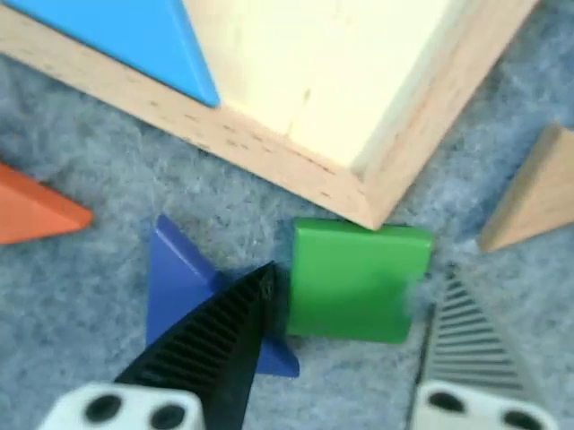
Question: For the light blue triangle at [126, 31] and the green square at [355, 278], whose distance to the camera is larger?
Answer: The green square, it's more distant.

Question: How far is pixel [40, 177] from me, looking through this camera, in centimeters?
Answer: Depth: 10.9 centimeters.

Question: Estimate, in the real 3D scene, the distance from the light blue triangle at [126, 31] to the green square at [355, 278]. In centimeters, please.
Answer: I'd say 7.8 centimeters.

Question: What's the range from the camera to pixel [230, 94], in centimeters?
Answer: I'd estimate 9.5 centimeters.

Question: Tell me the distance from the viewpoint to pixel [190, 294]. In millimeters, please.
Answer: It's about 113 millimeters away.

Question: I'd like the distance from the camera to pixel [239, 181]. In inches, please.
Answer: That's 4.2 inches.

